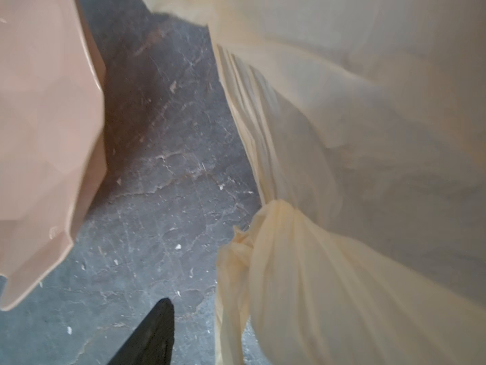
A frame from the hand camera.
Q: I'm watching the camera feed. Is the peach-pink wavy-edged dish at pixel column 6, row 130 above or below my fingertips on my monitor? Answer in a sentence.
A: In the photo, the peach-pink wavy-edged dish at pixel column 6, row 130 is above the fingertips.
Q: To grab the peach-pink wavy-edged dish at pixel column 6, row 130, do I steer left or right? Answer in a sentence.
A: Pretty sure it's left.
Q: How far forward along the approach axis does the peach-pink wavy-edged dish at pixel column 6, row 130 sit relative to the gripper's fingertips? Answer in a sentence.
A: It's 16.6 cm.
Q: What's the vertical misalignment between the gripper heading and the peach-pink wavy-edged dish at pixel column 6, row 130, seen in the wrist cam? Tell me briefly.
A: Just 3.0 cm up.
